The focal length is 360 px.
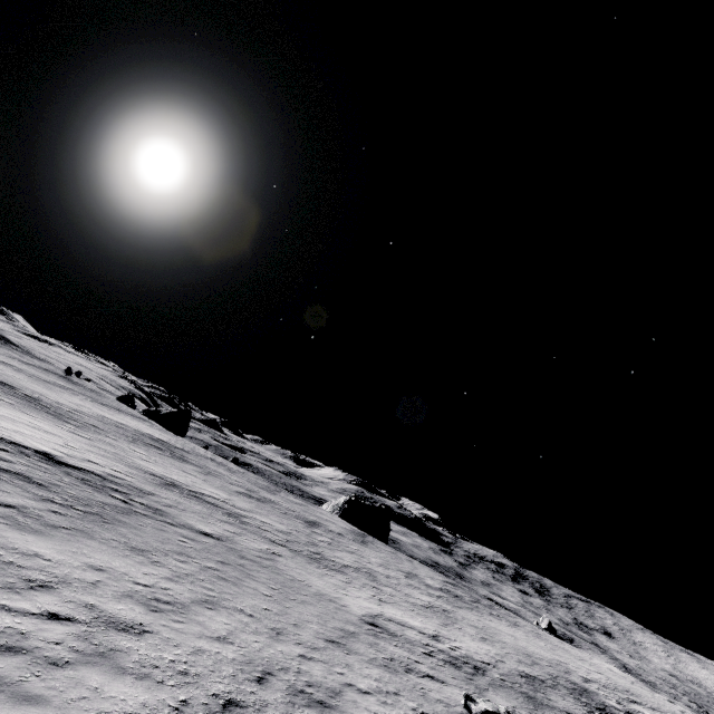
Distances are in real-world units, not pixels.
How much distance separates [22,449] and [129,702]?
15.4 metres

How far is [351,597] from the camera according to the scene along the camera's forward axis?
17531 mm

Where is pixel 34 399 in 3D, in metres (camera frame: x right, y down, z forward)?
(-28.16, 3.74, 31.12)

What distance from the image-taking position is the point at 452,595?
35062mm

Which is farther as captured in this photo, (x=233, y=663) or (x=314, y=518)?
(x=314, y=518)

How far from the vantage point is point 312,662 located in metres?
8.97

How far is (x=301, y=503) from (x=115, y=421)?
27490 millimetres

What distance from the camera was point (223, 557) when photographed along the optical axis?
1407 cm

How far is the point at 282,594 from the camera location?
13.2m

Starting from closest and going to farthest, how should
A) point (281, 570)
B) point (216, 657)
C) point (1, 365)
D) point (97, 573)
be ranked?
point (216, 657) → point (97, 573) → point (281, 570) → point (1, 365)

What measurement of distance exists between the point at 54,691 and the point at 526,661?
26597mm

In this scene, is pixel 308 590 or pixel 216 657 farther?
pixel 308 590

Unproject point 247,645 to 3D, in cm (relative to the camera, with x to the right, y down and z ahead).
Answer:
(-253, 664, 822)

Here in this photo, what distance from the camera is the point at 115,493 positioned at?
50.8ft

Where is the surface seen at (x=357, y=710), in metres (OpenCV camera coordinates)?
(0.01, 7.64, 7.72)

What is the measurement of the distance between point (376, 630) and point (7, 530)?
12.7 meters

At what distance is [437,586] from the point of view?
3666cm

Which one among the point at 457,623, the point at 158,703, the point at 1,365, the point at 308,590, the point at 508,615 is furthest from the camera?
the point at 1,365

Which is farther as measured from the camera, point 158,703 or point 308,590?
point 308,590

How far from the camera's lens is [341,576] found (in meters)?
21.1

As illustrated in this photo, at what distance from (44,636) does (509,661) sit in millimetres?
23672

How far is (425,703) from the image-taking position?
32.0ft

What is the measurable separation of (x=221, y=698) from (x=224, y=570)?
7280 millimetres
